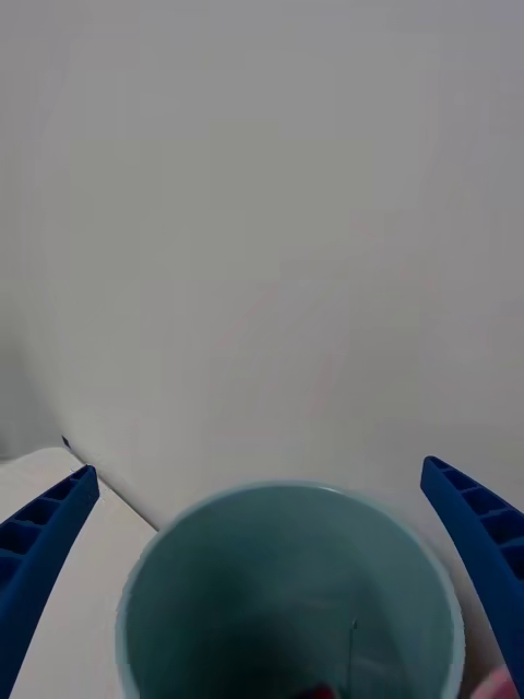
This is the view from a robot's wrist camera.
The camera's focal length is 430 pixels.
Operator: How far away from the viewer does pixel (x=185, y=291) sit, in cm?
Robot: 36.2 cm
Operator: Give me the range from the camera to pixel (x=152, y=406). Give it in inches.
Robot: 18.4 in
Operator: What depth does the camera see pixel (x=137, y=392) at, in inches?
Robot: 19.1 in
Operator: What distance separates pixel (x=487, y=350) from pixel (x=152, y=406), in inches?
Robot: 13.9 in
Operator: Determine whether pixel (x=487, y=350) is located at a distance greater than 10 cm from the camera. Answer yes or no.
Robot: yes
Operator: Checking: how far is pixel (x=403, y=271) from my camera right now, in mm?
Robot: 220 mm
